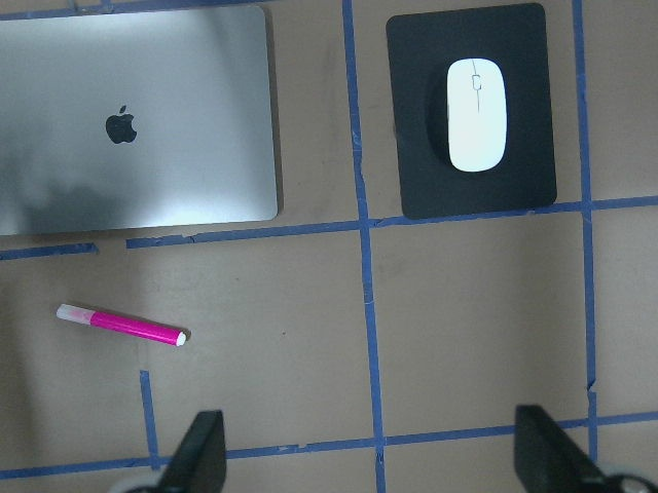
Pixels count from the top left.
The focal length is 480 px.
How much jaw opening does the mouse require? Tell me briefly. Probably around 5.8 cm.
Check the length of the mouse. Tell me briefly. 11.1 cm, roughly.
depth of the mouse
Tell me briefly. Approximately 47.2 cm.
